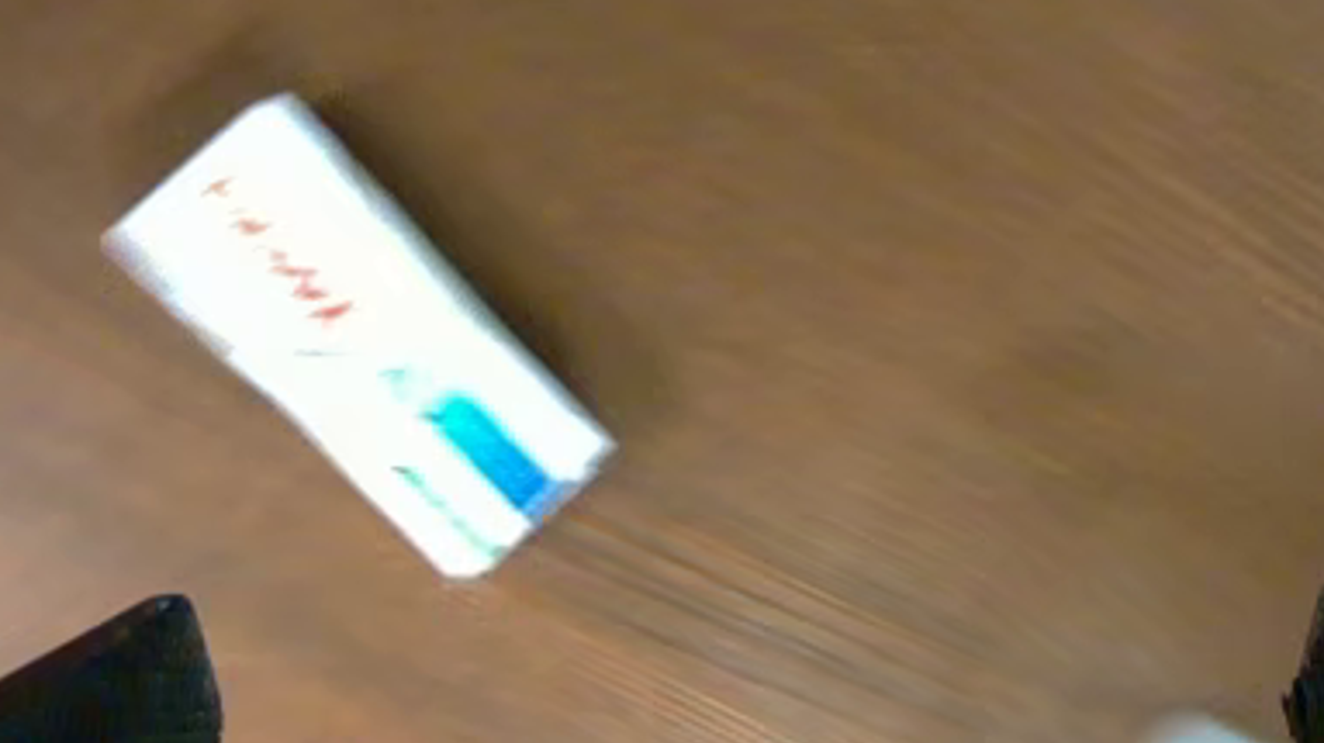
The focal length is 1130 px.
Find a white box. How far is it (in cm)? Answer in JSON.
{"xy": [361, 385], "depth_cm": 27.7}
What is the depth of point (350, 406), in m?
0.276
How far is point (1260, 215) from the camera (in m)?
0.351
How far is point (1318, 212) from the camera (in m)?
0.354
